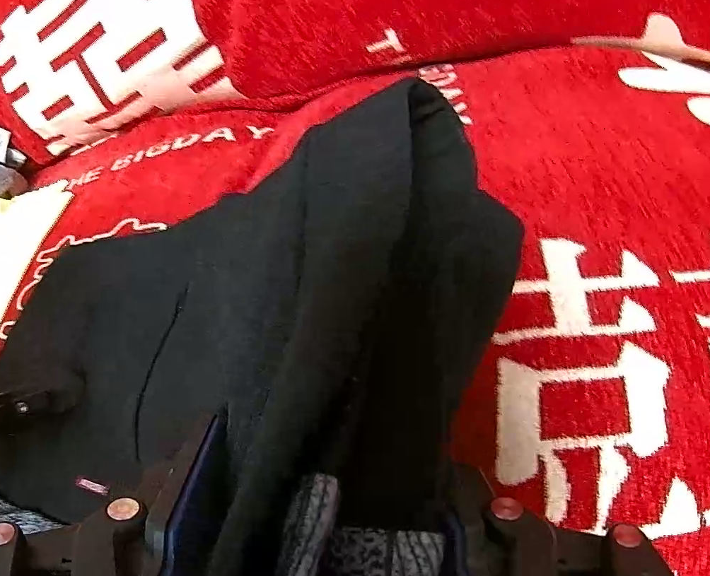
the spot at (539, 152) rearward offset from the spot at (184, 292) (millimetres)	54
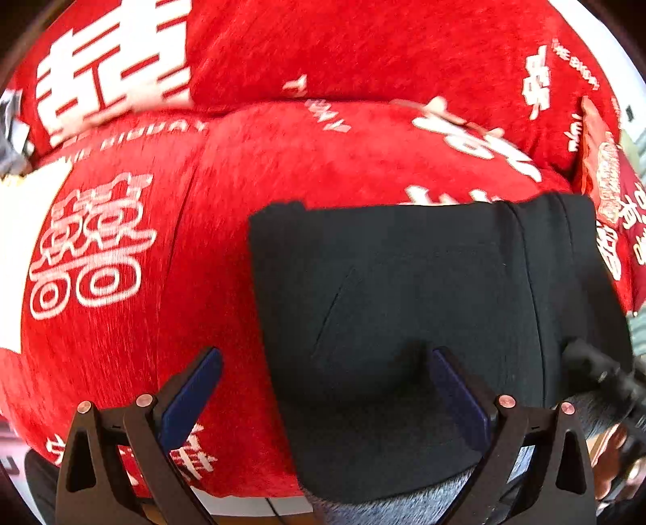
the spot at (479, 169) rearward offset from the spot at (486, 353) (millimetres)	201
